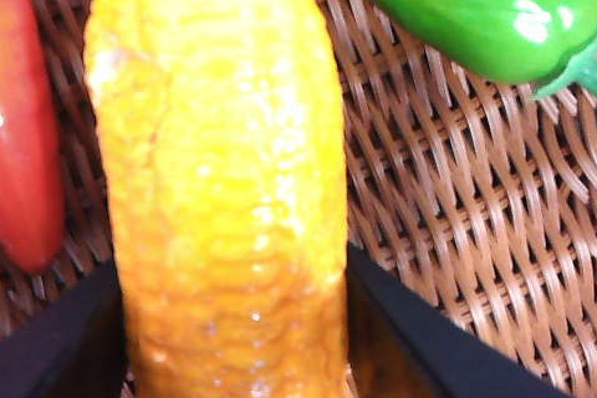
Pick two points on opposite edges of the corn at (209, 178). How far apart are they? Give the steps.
Physical span ≈ 3.9 cm
Edges: (107, 186), (345, 168)
Span in pixels = √((345 − 107)² + (186 − 168)²) = 239 px
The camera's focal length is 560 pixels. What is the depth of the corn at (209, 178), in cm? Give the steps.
Distance from the camera = focal length × physical span ÷ span in pixels = 560 × 3.9 ÷ 239 = 9.1 cm
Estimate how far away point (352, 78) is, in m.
0.140
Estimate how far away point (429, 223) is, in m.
0.142
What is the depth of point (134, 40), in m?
0.086
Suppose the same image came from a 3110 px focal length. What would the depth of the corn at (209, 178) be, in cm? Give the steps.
Distance from the camera = focal length × physical span ÷ span in pixels = 3110 × 3.9 ÷ 239 = 50.7 cm
